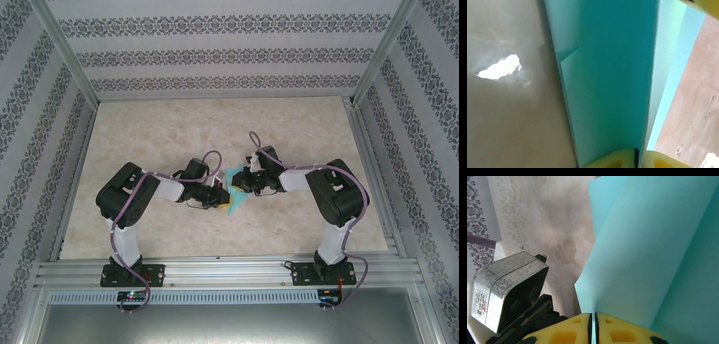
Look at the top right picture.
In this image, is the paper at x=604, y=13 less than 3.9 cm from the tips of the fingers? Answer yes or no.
no
